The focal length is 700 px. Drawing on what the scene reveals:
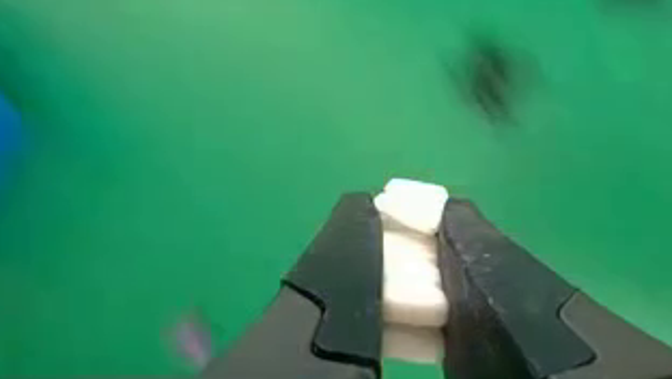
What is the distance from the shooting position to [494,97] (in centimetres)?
26.9

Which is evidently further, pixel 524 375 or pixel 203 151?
pixel 203 151

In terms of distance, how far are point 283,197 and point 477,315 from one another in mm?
233

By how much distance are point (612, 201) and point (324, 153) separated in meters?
0.117

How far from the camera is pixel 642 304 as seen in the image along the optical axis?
0.814 feet

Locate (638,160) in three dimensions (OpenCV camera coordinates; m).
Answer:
(0.108, -0.010, 0.248)

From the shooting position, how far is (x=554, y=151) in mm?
260

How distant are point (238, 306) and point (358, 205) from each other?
0.224 m

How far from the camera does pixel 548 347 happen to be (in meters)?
0.065

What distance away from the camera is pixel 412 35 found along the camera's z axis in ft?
0.927

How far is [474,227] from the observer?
9.4 cm

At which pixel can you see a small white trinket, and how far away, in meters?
(412, 265), 0.097 meters

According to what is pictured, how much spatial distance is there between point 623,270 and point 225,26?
197 mm

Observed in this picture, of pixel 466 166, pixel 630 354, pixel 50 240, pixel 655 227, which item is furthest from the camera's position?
pixel 50 240

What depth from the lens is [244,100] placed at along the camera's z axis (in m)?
0.316

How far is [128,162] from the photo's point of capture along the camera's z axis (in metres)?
0.343

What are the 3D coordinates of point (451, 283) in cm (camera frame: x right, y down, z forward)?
(1.4, 1.1, 8.9)

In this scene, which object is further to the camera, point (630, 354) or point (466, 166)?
point (466, 166)
